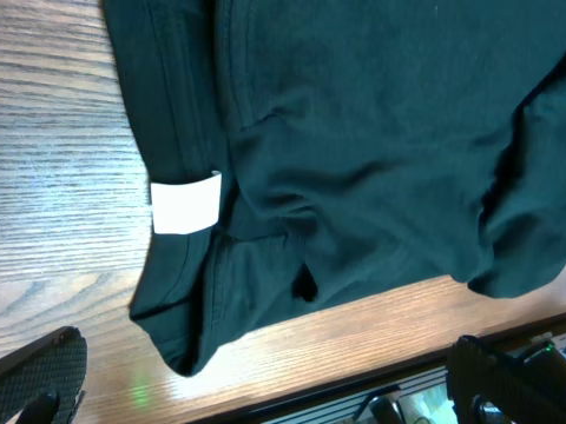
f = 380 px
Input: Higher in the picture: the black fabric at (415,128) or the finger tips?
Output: The black fabric at (415,128).
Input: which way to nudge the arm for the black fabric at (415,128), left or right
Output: Right.
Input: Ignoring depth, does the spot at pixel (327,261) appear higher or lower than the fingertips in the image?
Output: Higher.
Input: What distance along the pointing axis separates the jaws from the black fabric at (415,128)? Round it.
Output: 0.12 metres.
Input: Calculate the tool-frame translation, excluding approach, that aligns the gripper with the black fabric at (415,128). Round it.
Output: Right by 0.07 metres, up by 0.03 metres.
